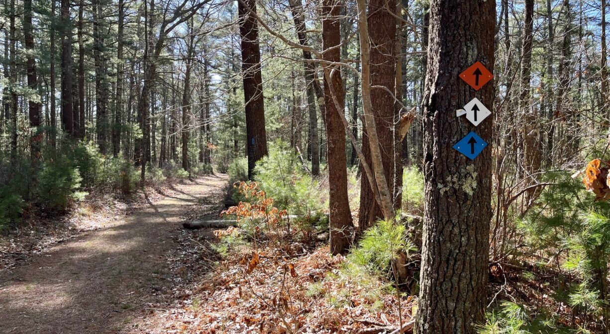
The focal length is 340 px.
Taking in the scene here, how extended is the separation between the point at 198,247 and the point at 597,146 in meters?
6.87

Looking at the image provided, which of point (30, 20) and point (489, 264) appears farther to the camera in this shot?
point (30, 20)

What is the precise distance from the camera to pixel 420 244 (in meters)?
4.23

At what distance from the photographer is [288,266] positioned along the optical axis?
5168 mm

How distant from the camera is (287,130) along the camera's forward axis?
15234 millimetres

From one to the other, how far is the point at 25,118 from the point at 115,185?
430 centimetres

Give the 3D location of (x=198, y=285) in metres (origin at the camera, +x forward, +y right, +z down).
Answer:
(5.73, -1.77, 1.98)

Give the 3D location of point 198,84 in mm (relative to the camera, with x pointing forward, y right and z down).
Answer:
(7254, -2240, -1736)

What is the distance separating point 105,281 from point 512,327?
5.94 m

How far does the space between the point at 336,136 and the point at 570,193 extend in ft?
10.5

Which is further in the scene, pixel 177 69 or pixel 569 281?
pixel 177 69

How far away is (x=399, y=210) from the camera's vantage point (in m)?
4.13

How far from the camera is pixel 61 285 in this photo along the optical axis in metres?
5.58

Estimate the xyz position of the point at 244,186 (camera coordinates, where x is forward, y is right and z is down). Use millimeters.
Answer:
(5992, -1062, 342)

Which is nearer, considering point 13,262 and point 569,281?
point 569,281

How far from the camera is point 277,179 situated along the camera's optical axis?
7.20m

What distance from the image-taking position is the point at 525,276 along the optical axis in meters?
3.01

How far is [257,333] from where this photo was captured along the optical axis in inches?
156

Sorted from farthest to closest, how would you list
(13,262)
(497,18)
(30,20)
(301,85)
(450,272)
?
(30,20) > (301,85) > (497,18) > (13,262) > (450,272)

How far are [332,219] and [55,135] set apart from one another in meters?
12.8

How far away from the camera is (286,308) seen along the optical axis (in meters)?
3.62

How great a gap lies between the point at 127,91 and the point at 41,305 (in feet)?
113

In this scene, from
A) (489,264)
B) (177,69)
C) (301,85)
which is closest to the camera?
(489,264)
